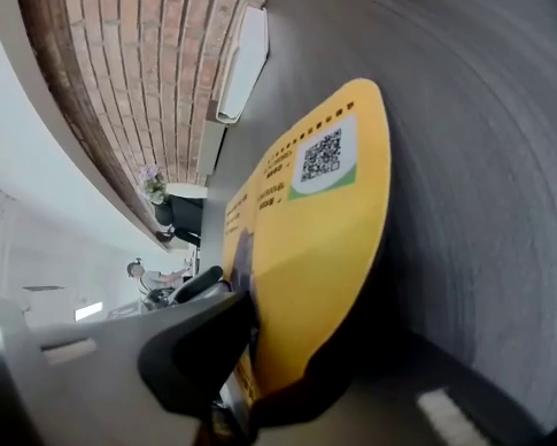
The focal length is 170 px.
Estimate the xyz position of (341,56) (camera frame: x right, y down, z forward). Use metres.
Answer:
(0.036, -0.085, 0.067)

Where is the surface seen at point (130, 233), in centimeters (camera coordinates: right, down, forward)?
(-193.8, 17.9, 180.6)

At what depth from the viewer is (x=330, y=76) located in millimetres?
76

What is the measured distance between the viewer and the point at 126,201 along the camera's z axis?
3.947 feet

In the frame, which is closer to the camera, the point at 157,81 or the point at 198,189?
the point at 157,81

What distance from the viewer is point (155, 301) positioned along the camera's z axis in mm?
227

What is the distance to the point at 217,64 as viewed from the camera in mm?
359

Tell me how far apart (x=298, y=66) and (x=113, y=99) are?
0.715m

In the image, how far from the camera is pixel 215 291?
217mm

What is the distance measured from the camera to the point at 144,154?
67.9cm

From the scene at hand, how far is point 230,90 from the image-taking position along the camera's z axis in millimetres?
226

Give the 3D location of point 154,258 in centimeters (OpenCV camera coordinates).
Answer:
(-314.6, 96.0, 375.7)

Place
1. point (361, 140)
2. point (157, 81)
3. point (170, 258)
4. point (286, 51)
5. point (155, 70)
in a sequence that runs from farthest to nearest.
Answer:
point (170, 258)
point (157, 81)
point (155, 70)
point (286, 51)
point (361, 140)

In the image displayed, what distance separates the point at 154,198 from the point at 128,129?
35.1 cm

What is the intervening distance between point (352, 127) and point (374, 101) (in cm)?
1.6

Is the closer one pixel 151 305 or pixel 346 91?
pixel 346 91

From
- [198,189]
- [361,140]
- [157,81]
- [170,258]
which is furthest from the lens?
[170,258]

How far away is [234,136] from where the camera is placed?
1.018 ft

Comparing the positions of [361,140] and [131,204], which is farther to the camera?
[131,204]

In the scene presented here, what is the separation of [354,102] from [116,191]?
1.607 metres

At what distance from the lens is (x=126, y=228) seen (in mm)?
1522

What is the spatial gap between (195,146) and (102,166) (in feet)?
2.152

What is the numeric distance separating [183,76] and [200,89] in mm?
69
